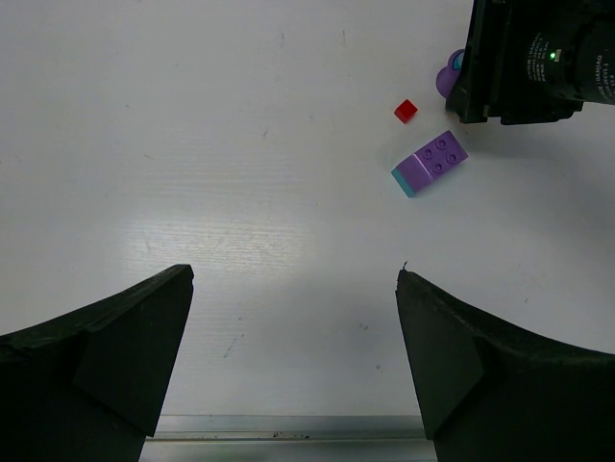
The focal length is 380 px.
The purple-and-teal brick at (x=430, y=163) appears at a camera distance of 0.34 meters.
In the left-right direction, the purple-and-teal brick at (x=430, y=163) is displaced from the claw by 0.12 meters to the right.
